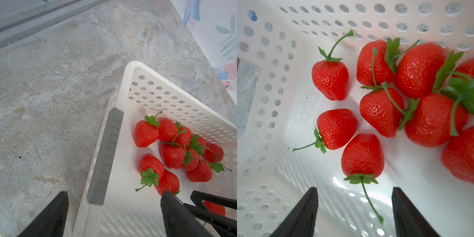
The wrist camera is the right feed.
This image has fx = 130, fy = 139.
- How far from the tips of my gripper is the white basket at (237, 164)?
A. 30 cm
B. 15 cm
- B
- Q: Based on the wrist camera image, which vertical direction must the end effector shift to point directly at the strawberries at (380, 110)?
A. up
B. down
- A
- does the gripper need to shift left to line up with the strawberries at (380, 110)
A. No
B. Yes
- A
- What's the along-axis gap between the gripper tips and the strawberries at (380, 110) (centimeters)? Roughly is fine.
- 4 cm.
